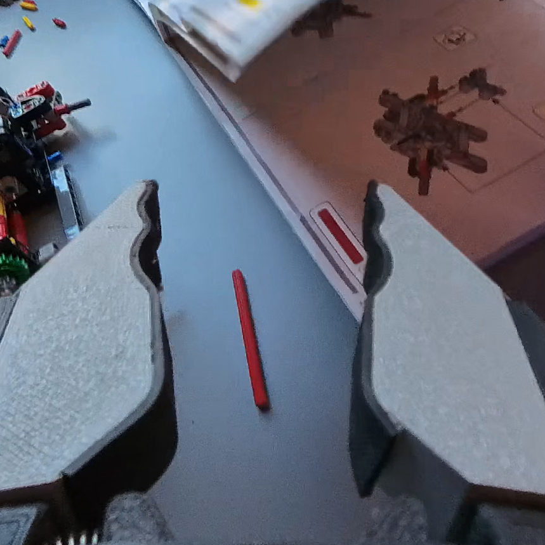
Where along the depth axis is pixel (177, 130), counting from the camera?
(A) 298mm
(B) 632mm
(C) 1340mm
(A) 298mm
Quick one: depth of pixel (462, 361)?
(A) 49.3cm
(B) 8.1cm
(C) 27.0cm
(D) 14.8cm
(B) 8.1cm
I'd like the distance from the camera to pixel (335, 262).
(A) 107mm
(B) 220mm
(B) 220mm
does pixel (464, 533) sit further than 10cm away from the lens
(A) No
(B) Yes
(A) No
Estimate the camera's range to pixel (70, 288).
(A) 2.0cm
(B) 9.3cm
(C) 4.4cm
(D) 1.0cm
(B) 9.3cm
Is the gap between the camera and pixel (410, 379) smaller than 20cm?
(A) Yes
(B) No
(A) Yes
